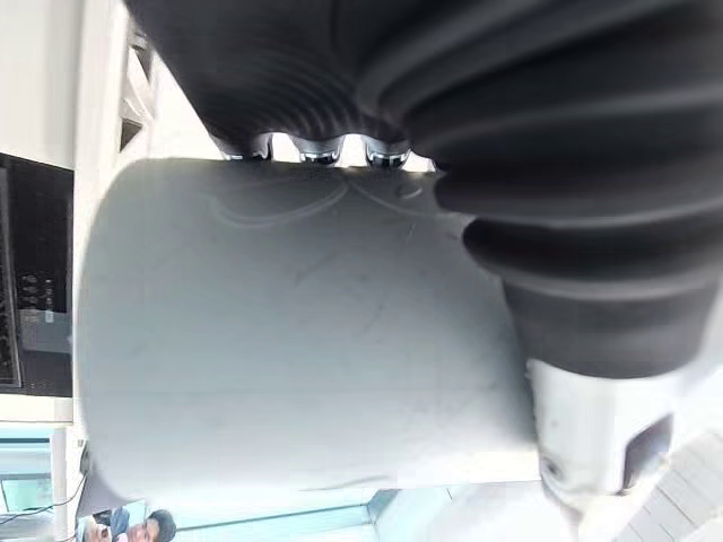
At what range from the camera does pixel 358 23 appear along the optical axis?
50 mm

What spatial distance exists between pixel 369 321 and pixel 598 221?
0.046 m

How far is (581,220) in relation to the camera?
0.158 feet

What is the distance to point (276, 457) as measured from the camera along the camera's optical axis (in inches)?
3.11

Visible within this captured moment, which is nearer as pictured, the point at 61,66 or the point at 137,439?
the point at 137,439

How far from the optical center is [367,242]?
3.22 inches

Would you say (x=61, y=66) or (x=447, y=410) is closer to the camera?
(x=447, y=410)

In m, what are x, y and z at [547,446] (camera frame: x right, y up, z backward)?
(0.040, -0.038, -0.076)

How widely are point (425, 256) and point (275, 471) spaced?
0.203 ft

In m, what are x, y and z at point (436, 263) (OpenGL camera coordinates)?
(0.016, 0.004, -0.082)

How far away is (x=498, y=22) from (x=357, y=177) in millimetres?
53

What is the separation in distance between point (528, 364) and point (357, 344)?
3.7 cm

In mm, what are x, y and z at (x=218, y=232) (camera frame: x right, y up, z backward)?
(-35, 11, -78)

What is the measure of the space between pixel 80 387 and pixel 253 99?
0.071m

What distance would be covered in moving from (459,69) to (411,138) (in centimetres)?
1.9

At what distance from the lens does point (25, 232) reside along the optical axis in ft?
1.953

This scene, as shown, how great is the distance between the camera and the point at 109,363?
0.228ft

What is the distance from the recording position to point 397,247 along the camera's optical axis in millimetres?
83

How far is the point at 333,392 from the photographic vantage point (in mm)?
75

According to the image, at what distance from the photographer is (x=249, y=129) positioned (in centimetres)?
8.6

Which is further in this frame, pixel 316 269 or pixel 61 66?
pixel 61 66
